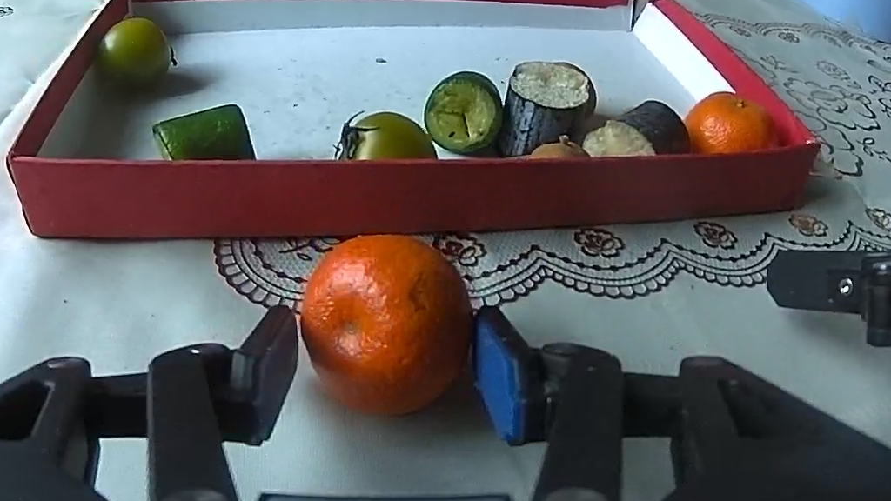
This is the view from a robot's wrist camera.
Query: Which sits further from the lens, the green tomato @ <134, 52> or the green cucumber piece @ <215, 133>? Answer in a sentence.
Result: That would be the green tomato.
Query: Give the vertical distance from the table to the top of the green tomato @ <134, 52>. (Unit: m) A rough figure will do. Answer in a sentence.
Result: Its top is 0.03 m up.
